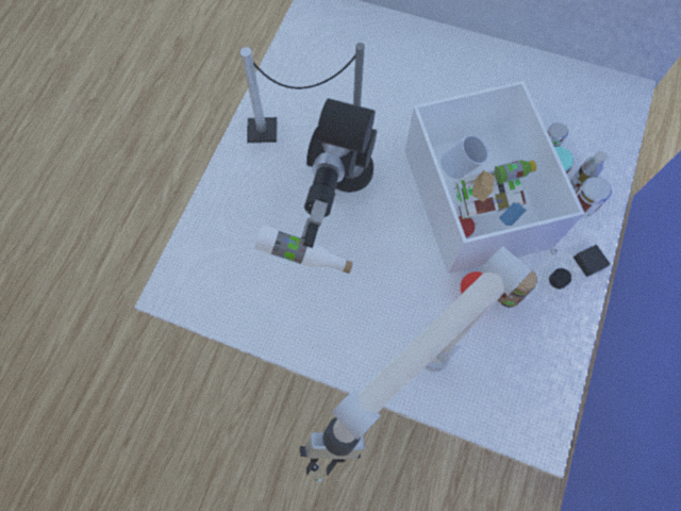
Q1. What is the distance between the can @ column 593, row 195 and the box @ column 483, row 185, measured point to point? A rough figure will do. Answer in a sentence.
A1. The segment joining the can @ column 593, row 195 and the box @ column 483, row 185 has a length of 32 cm.

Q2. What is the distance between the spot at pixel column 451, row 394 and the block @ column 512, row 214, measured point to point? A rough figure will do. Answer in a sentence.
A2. The segment joining the spot at pixel column 451, row 394 and the block @ column 512, row 214 has a length of 48 cm.

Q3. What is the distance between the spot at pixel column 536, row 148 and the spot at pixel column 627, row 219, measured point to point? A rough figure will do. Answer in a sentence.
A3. The segment joining the spot at pixel column 536, row 148 and the spot at pixel column 627, row 219 has a length of 103 cm.

